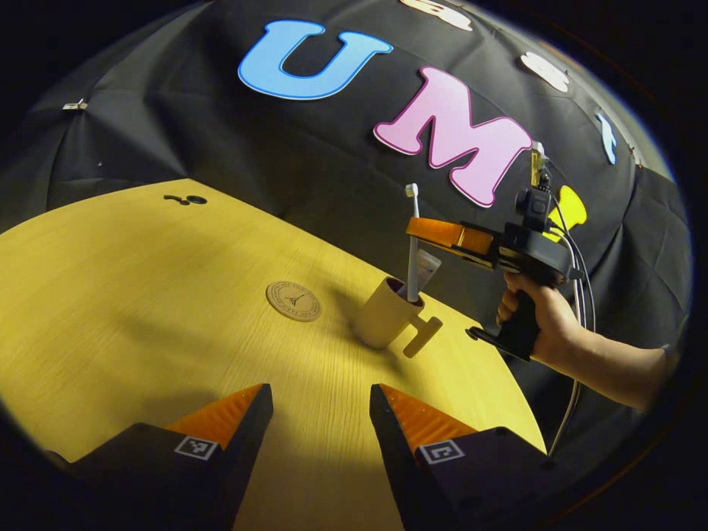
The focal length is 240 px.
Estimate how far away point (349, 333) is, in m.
0.36
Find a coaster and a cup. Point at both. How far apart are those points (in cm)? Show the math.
Coaster: pixel (294, 302), depth: about 36.0 cm
Cup: pixel (387, 323), depth: about 34.0 cm
Difference in the image plane: about 14.0 cm
Depth difference = 36.0 - 34.0 = 2.0 cm
Distance = sqrt(difference in the image plane^2 + depth difference^2) = sqrt(14.0^2 + 2.0^2) = 14.1 cm
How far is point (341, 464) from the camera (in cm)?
16.3
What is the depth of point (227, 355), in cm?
22.3
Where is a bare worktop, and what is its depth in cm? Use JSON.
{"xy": [129, 304], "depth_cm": 19.7}
